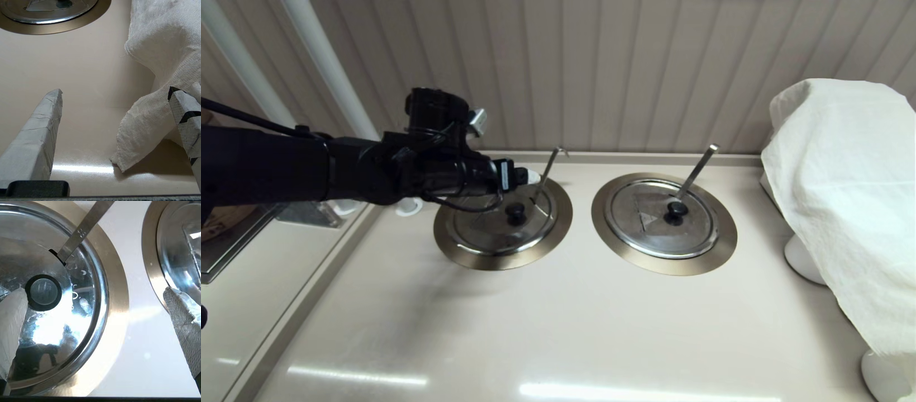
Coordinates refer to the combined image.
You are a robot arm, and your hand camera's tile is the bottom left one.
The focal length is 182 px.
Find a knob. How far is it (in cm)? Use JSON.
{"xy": [43, 292], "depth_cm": 21.7}
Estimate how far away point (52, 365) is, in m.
0.227
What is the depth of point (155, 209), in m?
0.322
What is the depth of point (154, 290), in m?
0.298
